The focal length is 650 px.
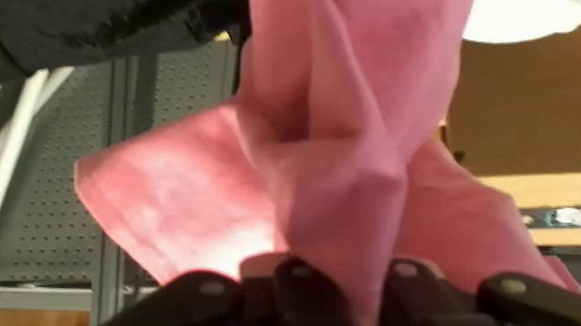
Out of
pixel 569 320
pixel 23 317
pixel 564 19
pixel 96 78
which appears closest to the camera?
pixel 569 320

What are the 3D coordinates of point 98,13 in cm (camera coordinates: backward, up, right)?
(-51.1, 12.2, -15.5)

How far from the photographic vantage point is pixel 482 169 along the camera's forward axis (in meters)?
0.848

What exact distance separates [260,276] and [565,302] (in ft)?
0.180

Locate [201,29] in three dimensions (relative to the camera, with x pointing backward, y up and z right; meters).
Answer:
(-0.504, 0.105, -0.070)

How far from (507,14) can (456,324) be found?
1.078ft

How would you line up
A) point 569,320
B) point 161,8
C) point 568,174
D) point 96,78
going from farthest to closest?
point 96,78
point 568,174
point 161,8
point 569,320

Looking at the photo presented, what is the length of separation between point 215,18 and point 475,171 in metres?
0.477

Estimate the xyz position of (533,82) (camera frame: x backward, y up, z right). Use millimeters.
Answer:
(-912, 107, 316)

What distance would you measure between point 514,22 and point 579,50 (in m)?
0.589

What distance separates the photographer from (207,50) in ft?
4.286

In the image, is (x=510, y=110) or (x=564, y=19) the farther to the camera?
(x=510, y=110)

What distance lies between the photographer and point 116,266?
992 millimetres

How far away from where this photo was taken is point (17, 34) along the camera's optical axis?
21.10 inches

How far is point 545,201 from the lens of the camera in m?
0.875

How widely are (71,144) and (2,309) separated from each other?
34.1 centimetres

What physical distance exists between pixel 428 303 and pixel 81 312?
105.0 cm

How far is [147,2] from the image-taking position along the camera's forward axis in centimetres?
49.4

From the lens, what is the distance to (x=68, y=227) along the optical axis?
1.150 m

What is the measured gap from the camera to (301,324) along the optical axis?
104 mm

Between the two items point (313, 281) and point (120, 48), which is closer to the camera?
point (313, 281)

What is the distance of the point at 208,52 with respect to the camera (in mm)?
1306

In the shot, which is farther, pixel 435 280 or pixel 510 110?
pixel 510 110
